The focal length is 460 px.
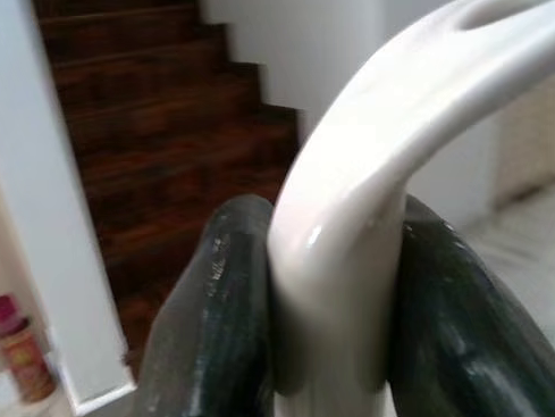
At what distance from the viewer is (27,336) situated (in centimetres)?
120.8

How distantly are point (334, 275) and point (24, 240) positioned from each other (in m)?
0.99

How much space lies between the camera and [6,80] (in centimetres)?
83.5

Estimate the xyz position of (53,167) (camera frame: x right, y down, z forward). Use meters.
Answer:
(-0.450, -0.082, 0.897)

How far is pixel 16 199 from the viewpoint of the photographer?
877 millimetres

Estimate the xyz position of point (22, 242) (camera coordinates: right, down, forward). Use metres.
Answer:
(-0.519, 0.069, 0.902)

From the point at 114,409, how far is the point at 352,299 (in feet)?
4.12

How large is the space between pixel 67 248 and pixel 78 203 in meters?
0.10

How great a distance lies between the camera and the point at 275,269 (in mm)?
66

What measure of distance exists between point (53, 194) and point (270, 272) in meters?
0.96

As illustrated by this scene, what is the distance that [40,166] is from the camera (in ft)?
2.90

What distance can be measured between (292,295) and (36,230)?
981 millimetres

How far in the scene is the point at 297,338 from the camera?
0.07m

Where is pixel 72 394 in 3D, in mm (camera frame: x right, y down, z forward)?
(-509, 461, 1105)

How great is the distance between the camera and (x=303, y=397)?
0.248ft

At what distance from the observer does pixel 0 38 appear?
2.699ft

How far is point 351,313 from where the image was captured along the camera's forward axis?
0.07 m
